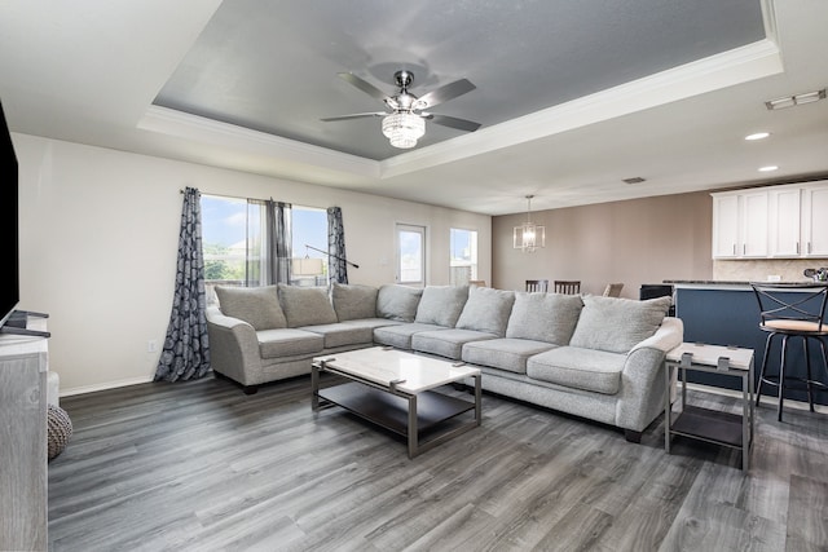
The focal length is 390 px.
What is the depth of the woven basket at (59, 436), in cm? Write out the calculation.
Endpoints: (52, 404), (52, 460)
Real size: about 35.4 cm
Size in the image = 460 - 404 = 56 px
Distance = focal length * real size / size in the image = 390 * 35.4 / 56 = 246.5 cm
